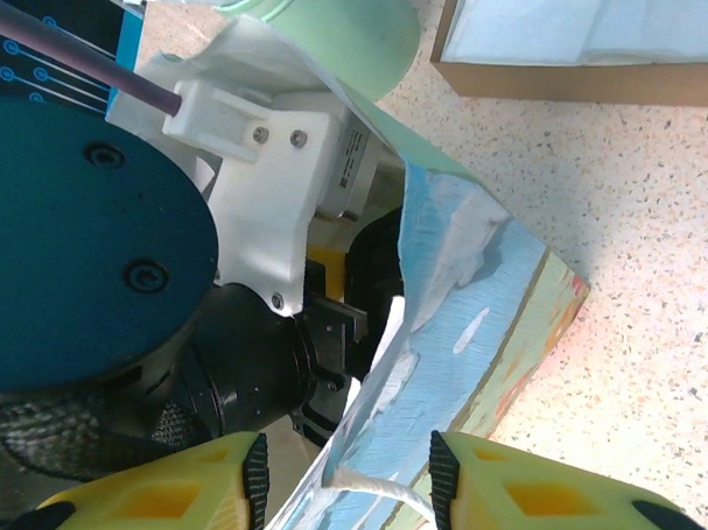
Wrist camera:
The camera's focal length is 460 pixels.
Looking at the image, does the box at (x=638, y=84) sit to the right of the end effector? Yes
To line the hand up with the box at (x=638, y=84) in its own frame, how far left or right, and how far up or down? 0.177 m right, 0.060 m up
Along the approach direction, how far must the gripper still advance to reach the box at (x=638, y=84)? 0.231 m
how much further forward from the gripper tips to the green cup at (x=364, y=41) 0.334 m
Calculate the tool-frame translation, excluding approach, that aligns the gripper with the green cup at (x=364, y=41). 0.015 m right, 0.086 m up
